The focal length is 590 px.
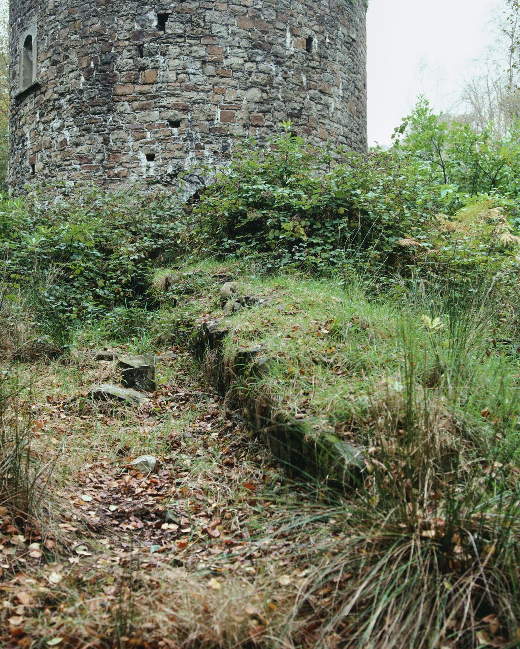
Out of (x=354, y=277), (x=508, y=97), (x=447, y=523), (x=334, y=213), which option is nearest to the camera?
(x=447, y=523)

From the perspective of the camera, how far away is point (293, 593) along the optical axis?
2.22m

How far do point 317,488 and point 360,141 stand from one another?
10.3 metres

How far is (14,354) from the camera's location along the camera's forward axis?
500 cm

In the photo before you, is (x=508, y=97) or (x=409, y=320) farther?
(x=508, y=97)

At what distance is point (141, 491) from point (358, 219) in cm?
389

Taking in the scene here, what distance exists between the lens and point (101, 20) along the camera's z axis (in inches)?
385

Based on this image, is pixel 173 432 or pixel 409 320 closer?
pixel 409 320

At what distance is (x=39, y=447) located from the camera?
329 centimetres

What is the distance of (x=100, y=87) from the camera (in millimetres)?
9716

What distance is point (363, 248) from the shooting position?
6.13m

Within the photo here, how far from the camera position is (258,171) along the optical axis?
23.3 ft

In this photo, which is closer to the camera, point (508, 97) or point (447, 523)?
point (447, 523)

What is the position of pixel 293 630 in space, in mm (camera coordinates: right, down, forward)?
(121, 1101, 2098)

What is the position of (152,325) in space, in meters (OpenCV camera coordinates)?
(-1.11, 0.01, 6.01)

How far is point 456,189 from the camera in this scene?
8.62 meters

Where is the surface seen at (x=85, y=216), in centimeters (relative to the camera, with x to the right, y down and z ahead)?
(-236, -146, 790)

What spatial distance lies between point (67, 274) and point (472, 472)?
17.3ft

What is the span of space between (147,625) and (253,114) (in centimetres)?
896

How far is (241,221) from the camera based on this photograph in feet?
21.8

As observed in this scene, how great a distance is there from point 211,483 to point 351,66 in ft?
33.6

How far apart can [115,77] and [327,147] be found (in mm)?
4331

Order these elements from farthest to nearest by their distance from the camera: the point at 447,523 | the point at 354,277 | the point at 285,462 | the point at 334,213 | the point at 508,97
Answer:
the point at 508,97 → the point at 334,213 → the point at 354,277 → the point at 285,462 → the point at 447,523
